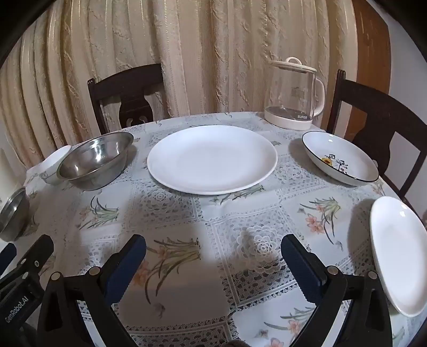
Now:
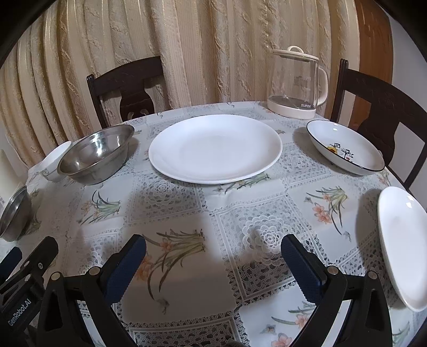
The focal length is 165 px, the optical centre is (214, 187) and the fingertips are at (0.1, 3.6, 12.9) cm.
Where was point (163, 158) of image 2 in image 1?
[161, 167]
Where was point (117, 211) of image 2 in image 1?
[115, 217]
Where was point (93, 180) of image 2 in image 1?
[91, 186]
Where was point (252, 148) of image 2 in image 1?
[248, 160]
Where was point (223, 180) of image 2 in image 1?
[219, 191]
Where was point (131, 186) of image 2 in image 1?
[129, 194]
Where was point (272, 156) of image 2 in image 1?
[267, 167]
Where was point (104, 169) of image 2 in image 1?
[103, 175]
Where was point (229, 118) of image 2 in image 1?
[226, 129]
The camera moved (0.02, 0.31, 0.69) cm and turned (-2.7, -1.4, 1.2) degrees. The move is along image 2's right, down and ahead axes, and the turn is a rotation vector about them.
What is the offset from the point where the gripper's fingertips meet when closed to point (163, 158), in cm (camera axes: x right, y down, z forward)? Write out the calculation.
Match in image 1: (161, 167)
Lens distortion: small
With the camera's turn undone = (161, 167) rotated by (2.7, 1.4, -1.2) degrees = (165, 160)
Shift in x = 165 - 163 = 2 px, too small to triangulate
Depth: about 24.0 cm
Right of the camera: about -7.8 cm
Down from the camera: about -4.5 cm
From the fingertips = (right, down, depth) - fingertips = (-7.8, -4.5, 24.0) - (0.1, 3.6, 12.9) = (-7.9, -8.1, 11.1) cm
Would the fingertips close on that exact spot? no
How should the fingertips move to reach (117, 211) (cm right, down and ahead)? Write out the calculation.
Match in image 1: (115, 217)
Lens distortion: too large to triangulate
Depth: about 18.7 cm
Right of the camera: about -12.7 cm
Down from the camera: about 3.0 cm
From the fingertips = (right, down, depth) - fingertips = (-12.7, 3.0, 18.7) - (0.1, 3.6, 12.9) = (-12.8, -0.6, 5.8) cm
Would the fingertips close on that exact spot? no
